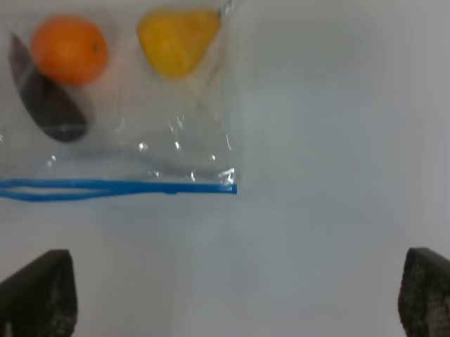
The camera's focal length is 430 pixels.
Prompt: Could the fingertips reach the eggplant at pixel 53,111 only by traveling more than 19 centimetres in a straight line?
Response: Yes.

Prompt: Seen in the photo, is the pear at pixel 176,38 positioned left or right of the eggplant at pixel 53,111?
Response: Right.

Prompt: Down or up in the picture: which way must the pear at pixel 176,38 go to end up at the eggplant at pixel 53,111?
Response: Down.

